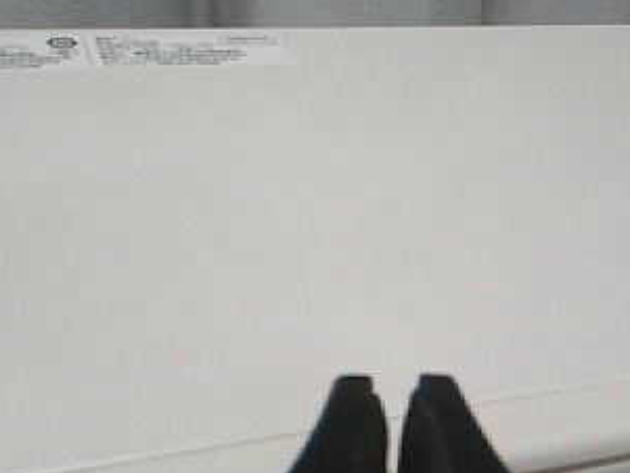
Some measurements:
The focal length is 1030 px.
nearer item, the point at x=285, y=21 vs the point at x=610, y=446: The point at x=610, y=446.
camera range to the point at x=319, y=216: 24.4 centimeters.
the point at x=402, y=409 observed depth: 10.2 centimeters.
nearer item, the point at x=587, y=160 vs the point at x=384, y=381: The point at x=384, y=381.
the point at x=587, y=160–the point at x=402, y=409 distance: 19.8 centimeters.
